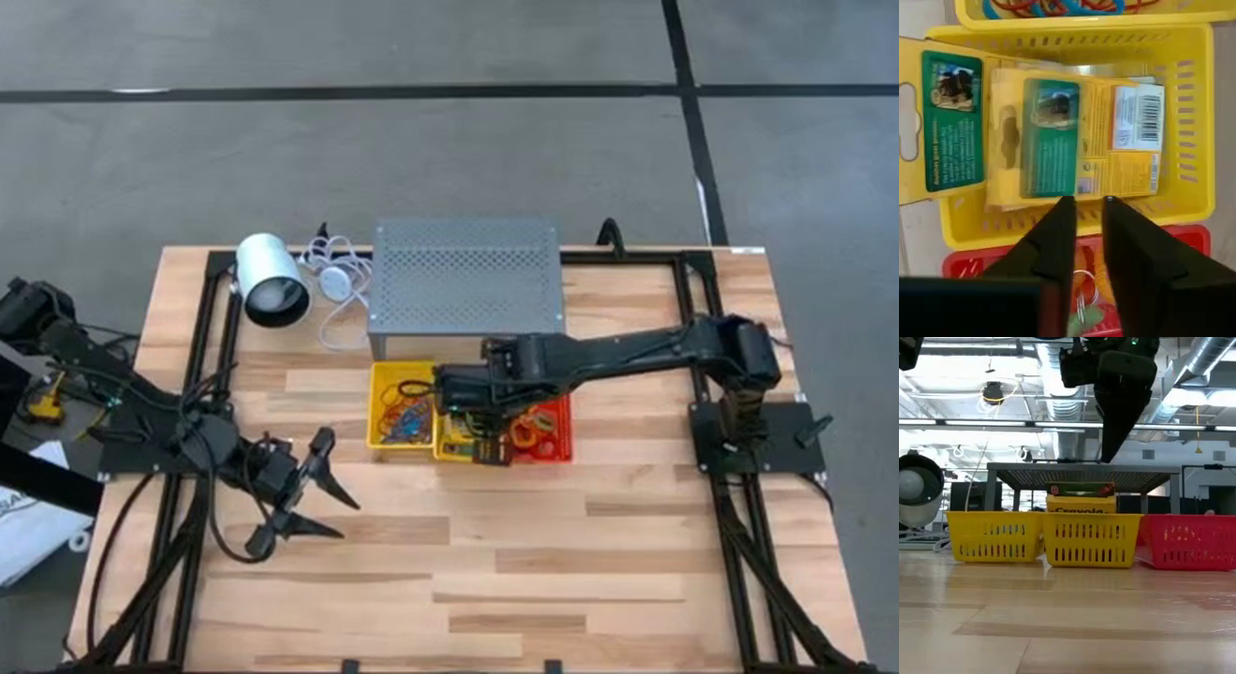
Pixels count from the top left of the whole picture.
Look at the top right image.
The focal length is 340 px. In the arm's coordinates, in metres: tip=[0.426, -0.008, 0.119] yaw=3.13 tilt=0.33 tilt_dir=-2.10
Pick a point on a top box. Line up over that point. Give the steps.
Top box: pixel (1072, 141)
Spot straight below the gripper: (1052, 176)
Offset right in the image ~ 0.012 m
Offset up in the image ~ 0.018 m
Image right, in the arm's axes = (cos(yaw), sin(yaw)) = (cos(3.13), sin(3.13)) = (-1.000, 0.012)
Image up, in the arm's axes = (-sin(yaw), cos(yaw)) = (-0.012, -1.000)
Move = offset right * image right + offset up * image up = 0.012 * (-1.000, 0.012) + 0.018 * (-0.012, -1.000) = (-0.012, -0.018) m
New position = tip + move = (0.426, -0.008) + (-0.012, -0.018) = (0.414, -0.026) m
Length of the move = sqrt((-0.012)**2 + (-0.018)**2) = 0.022 m
Lined up already (within 0.02 m)? 0.022 >= 0.02, so no
